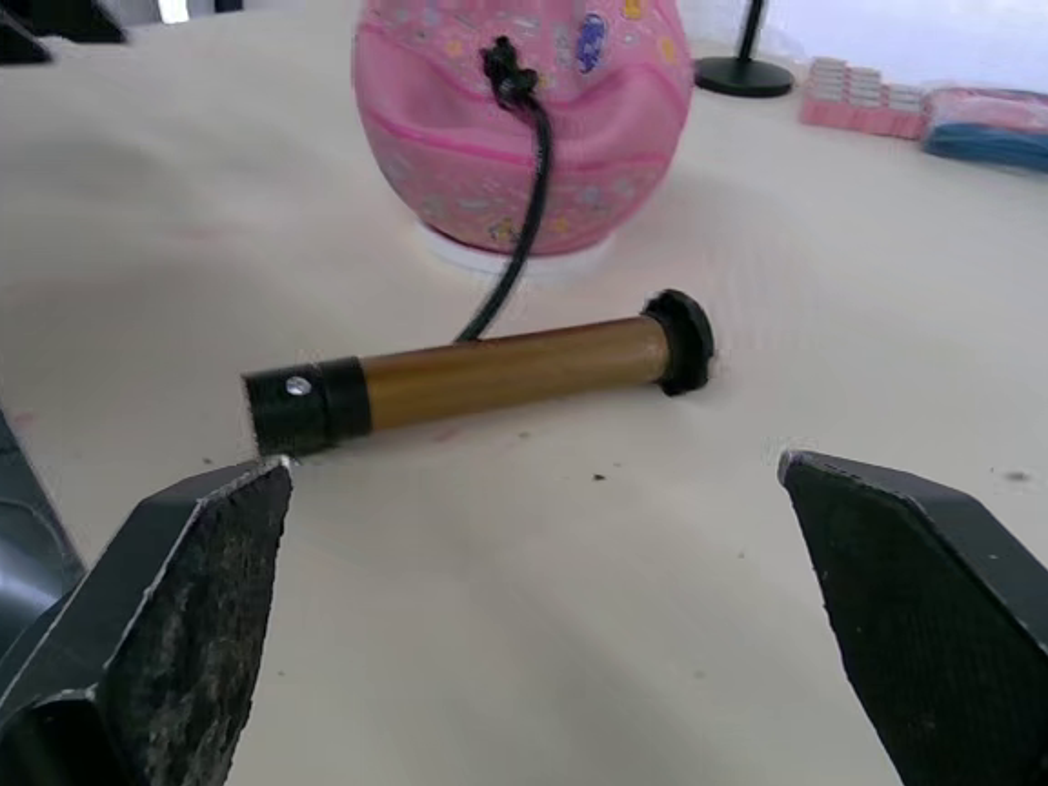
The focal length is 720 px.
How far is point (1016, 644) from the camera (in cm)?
6.0
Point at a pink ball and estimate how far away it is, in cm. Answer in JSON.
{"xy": [612, 59], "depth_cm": 32.2}
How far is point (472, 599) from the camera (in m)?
0.230
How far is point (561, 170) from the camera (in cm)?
32.1
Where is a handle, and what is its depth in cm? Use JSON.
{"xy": [310, 408], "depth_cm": 25.9}
